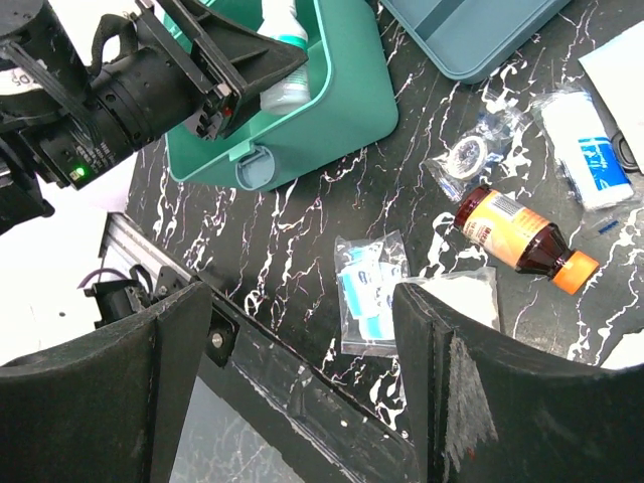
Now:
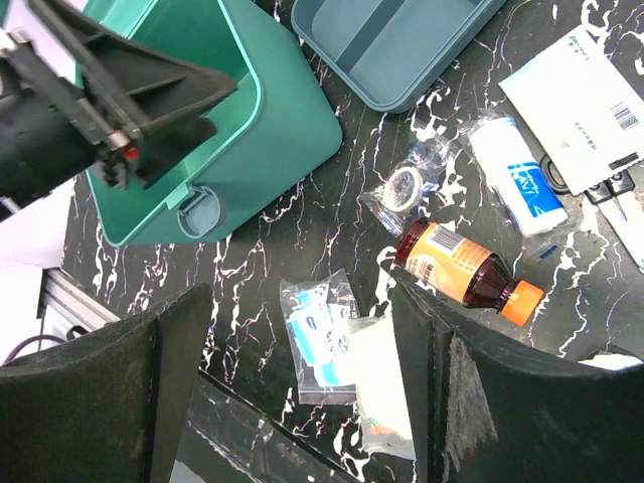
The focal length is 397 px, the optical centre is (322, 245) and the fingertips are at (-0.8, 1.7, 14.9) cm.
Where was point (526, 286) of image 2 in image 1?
[582, 256]
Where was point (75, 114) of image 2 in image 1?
[190, 68]
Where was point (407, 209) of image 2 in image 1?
[468, 177]
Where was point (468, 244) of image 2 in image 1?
[528, 212]
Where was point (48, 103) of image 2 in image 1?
[166, 58]
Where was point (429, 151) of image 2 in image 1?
[498, 122]
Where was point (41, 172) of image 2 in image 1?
[157, 118]
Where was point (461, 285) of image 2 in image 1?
[516, 250]
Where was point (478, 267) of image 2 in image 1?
[535, 234]
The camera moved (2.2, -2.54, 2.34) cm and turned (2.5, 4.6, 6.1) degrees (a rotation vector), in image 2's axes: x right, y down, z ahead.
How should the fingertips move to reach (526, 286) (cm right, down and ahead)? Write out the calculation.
Same point in image 1: (582, 256)
Lens distortion: small
With the camera's turn undone = (582, 256) rotated by (-2.5, -4.6, -6.1) degrees = (539, 248)
Disparity in y = 248 - 286 = -38 px
Pixels from centre = 248 - 245 = 3 px
Depth = (focal length * move down - pixels from centre * move ahead) / disparity = (397 * (-2.54) - 3 * 2.34) / (-38) = (-1008.38 - 7.02) / (-38) = -1015.4 / (-38) = 26.7 cm
Right of the camera = (x - centre x) * depth / focal length = (526 - 322) * 26.7 / 397 = 13.7 cm
Down from the camera = (y - centre y) * depth / focal length = (286 - 245) * 26.7 / 397 = 2.8 cm
Offset = (right, down, depth) - fingertips = (13.7, 2.8, 26.7) - (-0.8, 1.7, 14.9) = (14.5, 1.1, 11.8) cm
Would closing now pinch that exact spot? no
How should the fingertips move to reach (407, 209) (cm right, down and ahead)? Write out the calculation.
Same point in image 1: (468, 177)
Lens distortion: small
With the camera's turn undone = (468, 177) rotated by (-2.5, -4.6, -6.1) degrees = (425, 183)
Disparity in y = 183 - 209 = -26 px
Pixels from centre = 183 - 245 = -62 px
Depth = (focal length * move down - pixels from centre * move ahead) / disparity = (397 * (-2.54) - (-62) * 2.34) / (-26) = (-1008.38 - (-145.08)) / (-26) = -863.3 / (-26) = 33.2 cm
Right of the camera = (x - centre x) * depth / focal length = (407 - 322) * 33.2 / 397 = 7.1 cm
Down from the camera = (y - centre y) * depth / focal length = (209 - 245) * 33.2 / 397 = -3.0 cm
Offset = (right, down, depth) - fingertips = (7.1, -3.0, 33.2) - (-0.8, 1.7, 14.9) = (7.9, -4.7, 18.3) cm
Would closing now pinch that exact spot? no
